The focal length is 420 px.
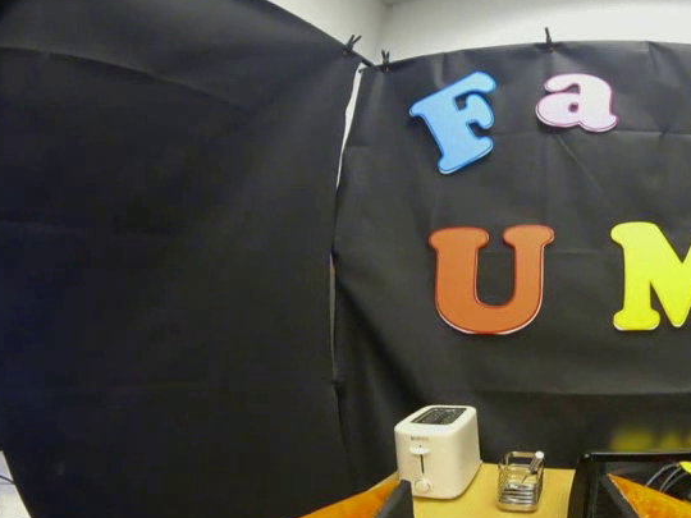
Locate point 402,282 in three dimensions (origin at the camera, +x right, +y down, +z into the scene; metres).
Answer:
(0.146, 0.067, 1.040)

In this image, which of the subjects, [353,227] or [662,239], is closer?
[662,239]

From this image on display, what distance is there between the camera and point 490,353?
2.940ft

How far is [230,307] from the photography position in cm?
90.2

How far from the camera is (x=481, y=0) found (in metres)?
1.532

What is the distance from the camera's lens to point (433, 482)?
1.956ft

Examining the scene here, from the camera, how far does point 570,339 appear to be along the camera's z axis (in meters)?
0.791

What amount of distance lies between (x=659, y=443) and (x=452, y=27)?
5.946 feet

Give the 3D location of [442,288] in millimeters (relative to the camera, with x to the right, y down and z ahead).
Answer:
(241, 83, 997)

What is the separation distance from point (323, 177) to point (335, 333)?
1.571ft

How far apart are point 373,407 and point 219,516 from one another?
545mm

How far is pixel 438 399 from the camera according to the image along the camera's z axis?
3.064 feet

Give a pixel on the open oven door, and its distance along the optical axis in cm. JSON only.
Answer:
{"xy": [582, 504], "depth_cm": 34.5}

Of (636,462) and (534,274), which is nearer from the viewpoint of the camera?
(636,462)

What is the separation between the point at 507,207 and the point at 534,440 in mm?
666

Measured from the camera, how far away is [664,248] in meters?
0.716

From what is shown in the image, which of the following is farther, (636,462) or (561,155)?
(561,155)

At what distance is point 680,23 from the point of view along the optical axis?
87.0 cm
